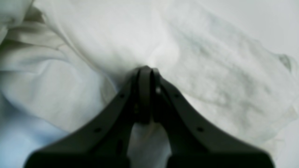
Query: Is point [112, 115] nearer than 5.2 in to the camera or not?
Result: yes
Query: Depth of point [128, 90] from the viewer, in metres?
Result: Roughly 0.088 m.
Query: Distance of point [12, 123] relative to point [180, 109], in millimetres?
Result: approx 153 mm
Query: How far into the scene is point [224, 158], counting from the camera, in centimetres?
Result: The depth is 3.7 cm.
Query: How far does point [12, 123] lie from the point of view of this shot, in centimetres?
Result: It's 11.6 cm away.
